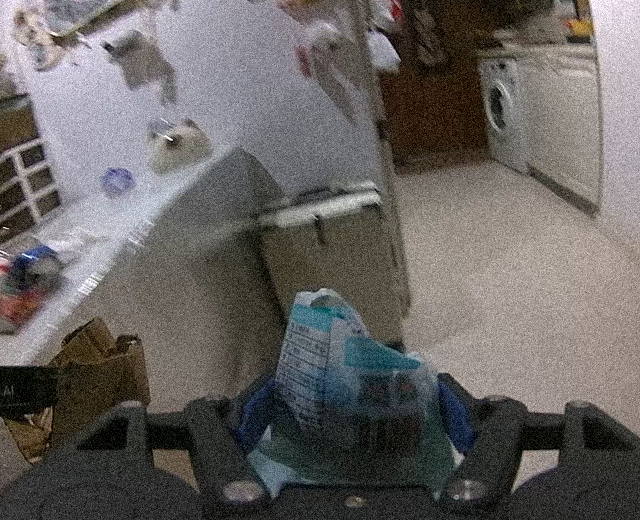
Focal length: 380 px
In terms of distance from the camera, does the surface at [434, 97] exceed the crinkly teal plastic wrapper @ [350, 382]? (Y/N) Y.
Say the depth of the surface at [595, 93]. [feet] ~4.3 feet.
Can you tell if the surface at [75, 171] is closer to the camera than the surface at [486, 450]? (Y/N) N.
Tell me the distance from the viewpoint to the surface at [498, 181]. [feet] ~7.8 feet.
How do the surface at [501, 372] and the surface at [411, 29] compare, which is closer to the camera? The surface at [501, 372].
